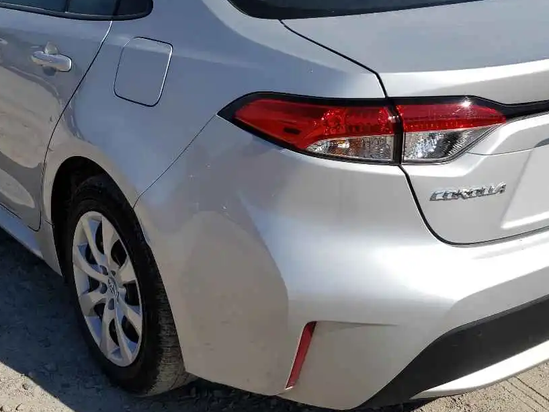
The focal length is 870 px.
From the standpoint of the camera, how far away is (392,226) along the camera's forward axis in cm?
215

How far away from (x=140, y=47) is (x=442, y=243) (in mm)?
1099

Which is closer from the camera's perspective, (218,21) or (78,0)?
(218,21)

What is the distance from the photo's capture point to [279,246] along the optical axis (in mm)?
2192

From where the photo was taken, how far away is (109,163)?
8.65 feet

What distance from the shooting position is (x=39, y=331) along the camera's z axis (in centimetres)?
347

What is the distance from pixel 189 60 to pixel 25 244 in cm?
141

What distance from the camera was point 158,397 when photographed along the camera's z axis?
3.03m

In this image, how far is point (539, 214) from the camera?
7.55 feet

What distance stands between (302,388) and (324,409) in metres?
0.67

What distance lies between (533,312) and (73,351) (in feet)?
5.86

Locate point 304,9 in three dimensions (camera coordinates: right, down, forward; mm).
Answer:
(86, -561, 2436)

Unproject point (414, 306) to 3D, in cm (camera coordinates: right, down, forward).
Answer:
(35, 25, 216)

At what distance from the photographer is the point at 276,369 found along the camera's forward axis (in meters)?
2.34

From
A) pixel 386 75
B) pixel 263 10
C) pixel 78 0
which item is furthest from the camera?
pixel 78 0

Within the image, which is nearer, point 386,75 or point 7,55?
point 386,75

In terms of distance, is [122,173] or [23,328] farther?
[23,328]

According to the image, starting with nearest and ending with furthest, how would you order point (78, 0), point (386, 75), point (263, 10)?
point (386, 75)
point (263, 10)
point (78, 0)

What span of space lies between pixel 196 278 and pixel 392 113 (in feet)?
2.44

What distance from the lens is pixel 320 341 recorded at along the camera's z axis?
88.6 inches

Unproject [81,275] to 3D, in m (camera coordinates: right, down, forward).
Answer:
(-0.69, 0.25, 3.10)

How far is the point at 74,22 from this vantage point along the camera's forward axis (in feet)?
9.70

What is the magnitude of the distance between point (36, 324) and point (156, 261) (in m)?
1.19
